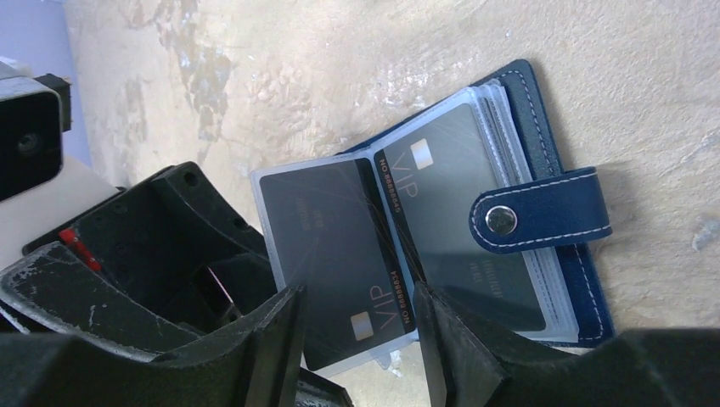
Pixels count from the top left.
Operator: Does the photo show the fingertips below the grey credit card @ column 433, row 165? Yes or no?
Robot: yes
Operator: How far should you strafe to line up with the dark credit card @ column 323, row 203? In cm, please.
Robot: 1.7 centimeters to the left
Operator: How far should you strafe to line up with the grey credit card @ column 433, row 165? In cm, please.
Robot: 2.9 centimeters to the right
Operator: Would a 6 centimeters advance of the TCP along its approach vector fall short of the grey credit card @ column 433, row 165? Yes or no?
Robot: no
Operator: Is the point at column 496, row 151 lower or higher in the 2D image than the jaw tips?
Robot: higher
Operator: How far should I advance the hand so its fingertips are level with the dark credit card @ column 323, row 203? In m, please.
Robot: about 0.031 meters
